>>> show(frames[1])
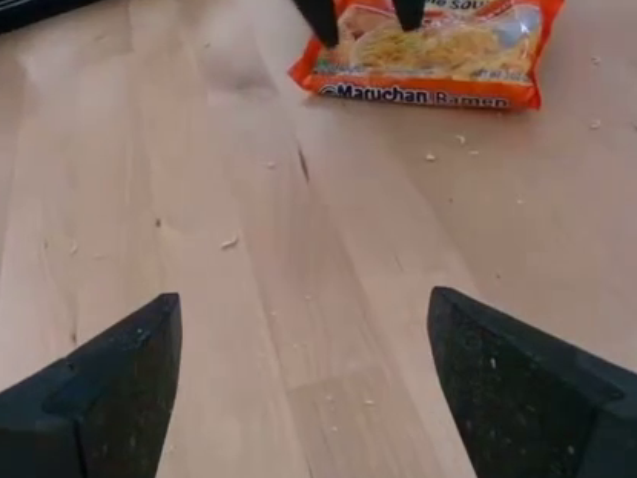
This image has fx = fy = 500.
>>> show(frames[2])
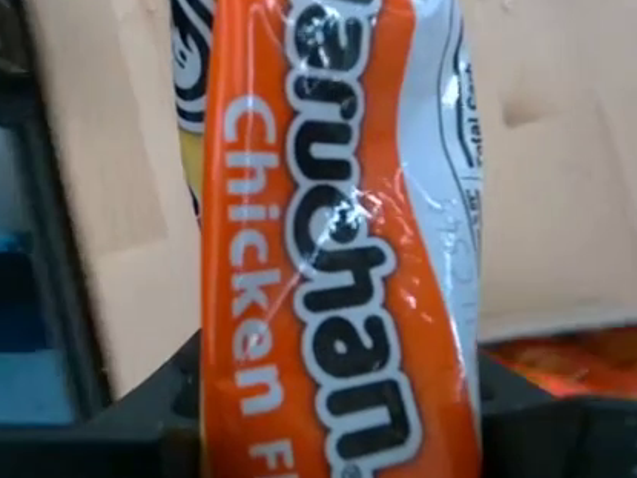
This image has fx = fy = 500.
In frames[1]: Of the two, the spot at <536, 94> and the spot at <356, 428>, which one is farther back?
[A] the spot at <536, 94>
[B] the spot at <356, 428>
A
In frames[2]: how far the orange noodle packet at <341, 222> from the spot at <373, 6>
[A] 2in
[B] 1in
B
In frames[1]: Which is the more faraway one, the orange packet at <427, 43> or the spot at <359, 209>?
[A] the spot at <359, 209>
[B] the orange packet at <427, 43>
B
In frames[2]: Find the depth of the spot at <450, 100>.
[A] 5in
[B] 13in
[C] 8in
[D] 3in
D
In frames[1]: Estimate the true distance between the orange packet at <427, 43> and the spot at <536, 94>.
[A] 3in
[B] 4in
A
